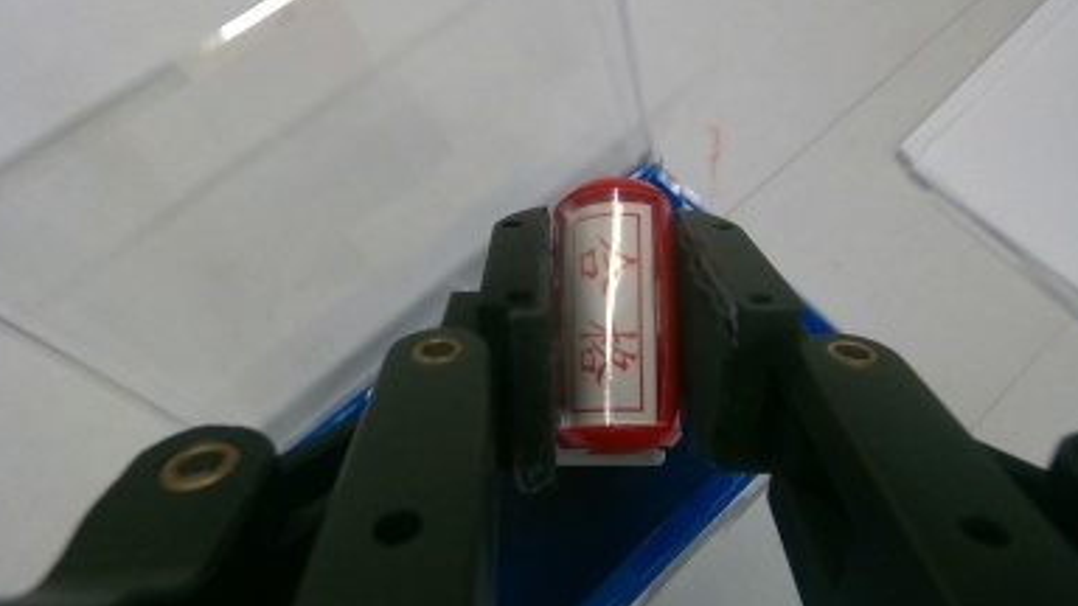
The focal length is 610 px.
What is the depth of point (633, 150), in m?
0.199
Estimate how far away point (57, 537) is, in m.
0.160
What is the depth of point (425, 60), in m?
0.210
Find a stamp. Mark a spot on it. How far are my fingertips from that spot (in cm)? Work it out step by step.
Where the fingertips would meet: at (597, 293), depth ≈ 10.8 cm
Stamp: at (613, 321), depth ≈ 10.4 cm
Ahead = object depth - fingertip depth = 10.4 - 10.8 = -0.4 cm
Right of the fingertips ≈ 0.3 cm
Down from the fingertips ≈ 0.5 cm
Total distance = √(ahead² + right² + down²) = √((-0.4)² + 0.3² + 0.5²) = 0.7 cm
